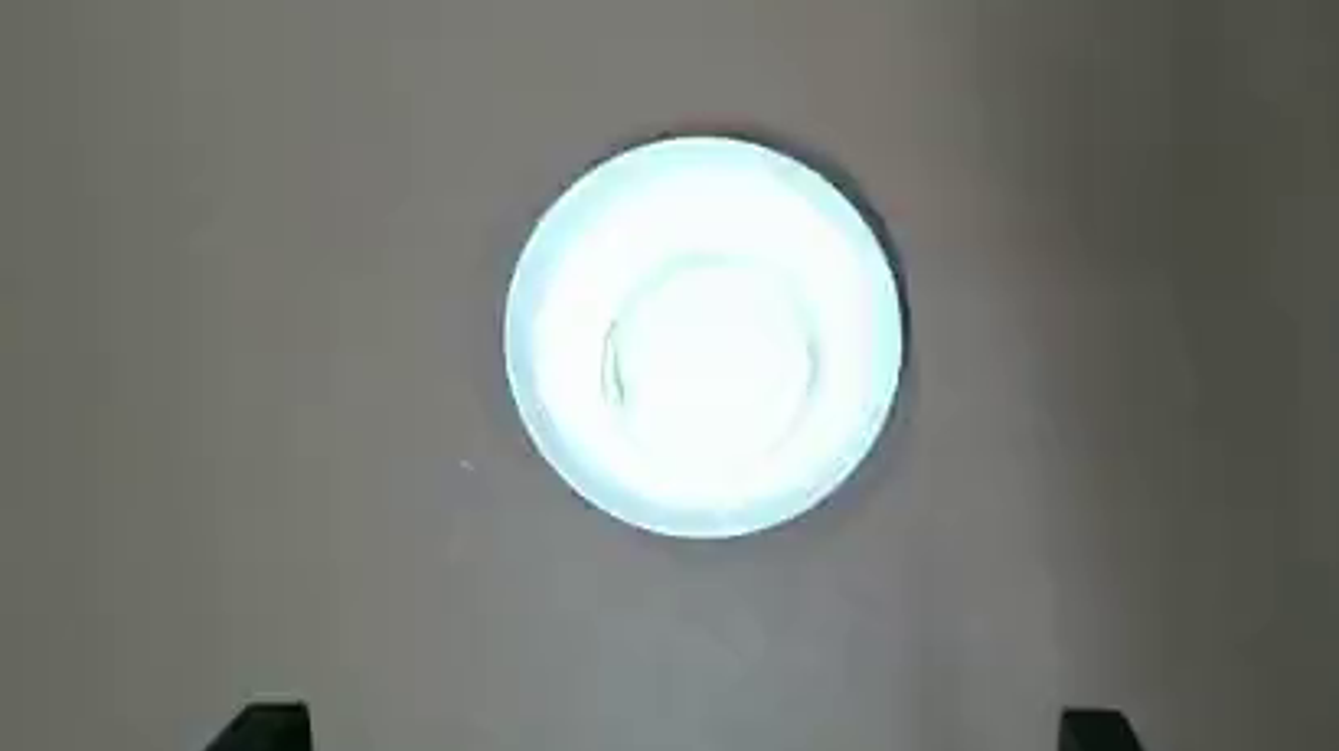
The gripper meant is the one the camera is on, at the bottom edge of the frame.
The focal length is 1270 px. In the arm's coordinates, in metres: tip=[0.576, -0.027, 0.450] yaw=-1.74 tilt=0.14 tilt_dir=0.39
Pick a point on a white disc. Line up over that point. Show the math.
White disc: at (707, 347)
Going straight down, the gripper lands at: (828, 417)
Error right in the image ≈ -0.057 m
Error up in the image ≈ 0.033 m
Image right, in the arm's axes = (cos(yaw), sin(yaw)) = (cos(-1.74), sin(-1.74)) = (-0.168, -0.986)
Image up, in the arm's axes = (-sin(yaw), cos(yaw)) = (0.986, -0.168)
Move = error right × image right + error up × image up = -0.057 × (-0.168, -0.986) + 0.033 × (0.986, -0.168) = (0.042, 0.051) m
Goal = tip + move = (0.576, -0.027) + (0.042, 0.051) = (0.618, 0.024) m
Distance to move = √(0.042² + 0.051²) = 0.066 m
Already lined up (within 0.02 m)? 0.066 ≥ 0.02, so no
